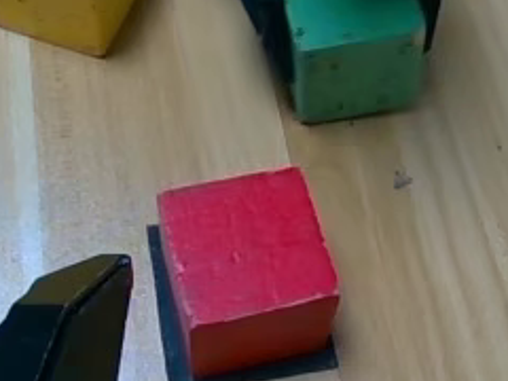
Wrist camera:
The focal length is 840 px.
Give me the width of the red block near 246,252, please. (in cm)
Looks like 4.2 centimetres.
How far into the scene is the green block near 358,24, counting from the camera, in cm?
It's about 26.1 centimetres away.
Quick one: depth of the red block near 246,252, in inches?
Maybe 8.8 inches.
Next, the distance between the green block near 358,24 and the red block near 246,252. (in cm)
The distance is about 8.7 centimetres.
